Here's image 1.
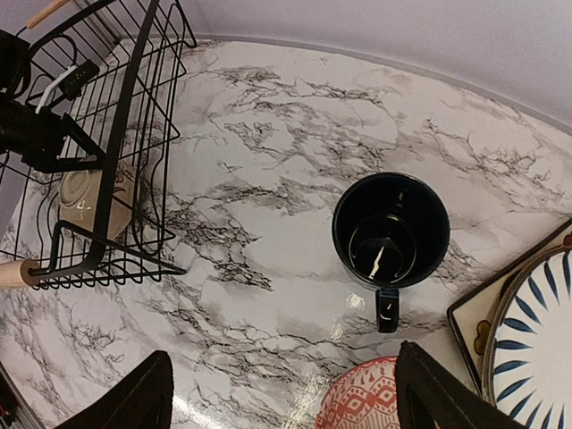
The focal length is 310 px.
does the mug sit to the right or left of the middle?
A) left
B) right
B
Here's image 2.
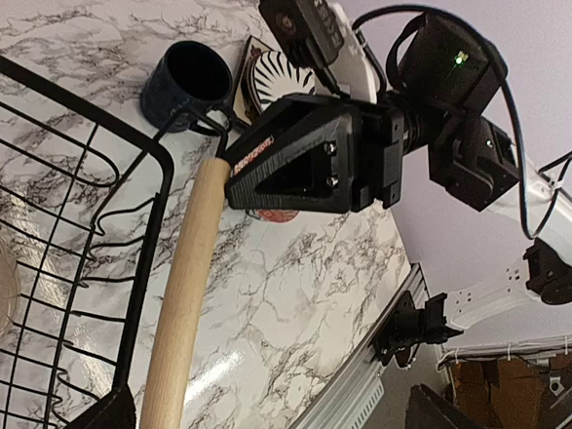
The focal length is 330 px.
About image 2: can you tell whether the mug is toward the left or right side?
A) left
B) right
A
